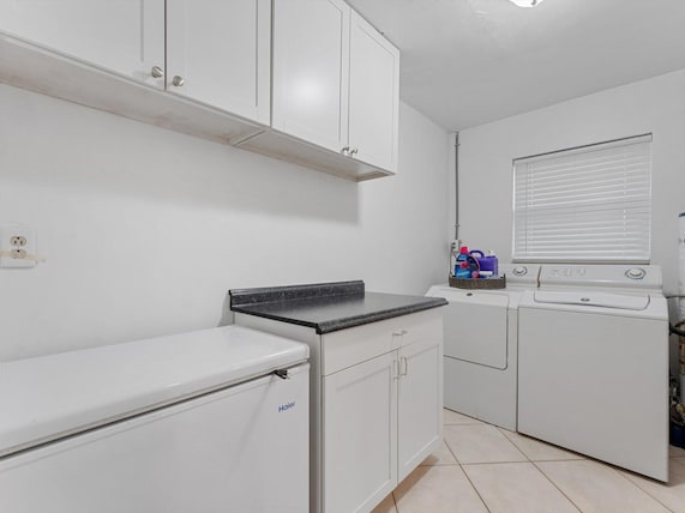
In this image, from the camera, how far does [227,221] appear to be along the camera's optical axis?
1477 mm

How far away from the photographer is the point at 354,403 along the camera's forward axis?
4.14 feet

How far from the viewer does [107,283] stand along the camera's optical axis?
1.14m

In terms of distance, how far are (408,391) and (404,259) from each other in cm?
125

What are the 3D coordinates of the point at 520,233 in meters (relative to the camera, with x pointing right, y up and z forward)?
(1.56, 0.20, 2.86)

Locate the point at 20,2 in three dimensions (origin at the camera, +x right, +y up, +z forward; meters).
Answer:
(-0.77, 0.61, 0.79)

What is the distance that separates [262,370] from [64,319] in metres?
0.67

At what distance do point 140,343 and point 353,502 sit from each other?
0.99 meters

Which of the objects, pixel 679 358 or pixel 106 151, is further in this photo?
pixel 679 358

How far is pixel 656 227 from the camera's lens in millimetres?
2243

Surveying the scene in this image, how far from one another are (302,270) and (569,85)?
7.60 ft

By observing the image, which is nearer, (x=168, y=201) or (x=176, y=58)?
(x=176, y=58)

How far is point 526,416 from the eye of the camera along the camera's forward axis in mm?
2074

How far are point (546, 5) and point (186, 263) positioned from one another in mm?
2064

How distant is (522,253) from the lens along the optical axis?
2.84 m

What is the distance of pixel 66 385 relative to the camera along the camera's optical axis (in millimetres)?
780

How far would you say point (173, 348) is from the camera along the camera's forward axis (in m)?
1.08

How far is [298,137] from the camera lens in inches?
55.1

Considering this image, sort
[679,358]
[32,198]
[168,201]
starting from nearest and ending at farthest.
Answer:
[32,198], [168,201], [679,358]

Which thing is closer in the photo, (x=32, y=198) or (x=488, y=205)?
(x=32, y=198)

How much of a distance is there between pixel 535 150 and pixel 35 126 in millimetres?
3123

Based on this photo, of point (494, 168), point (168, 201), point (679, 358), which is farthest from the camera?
point (494, 168)

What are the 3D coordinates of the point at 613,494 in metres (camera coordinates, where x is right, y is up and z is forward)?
(1.32, -1.16, 1.58)
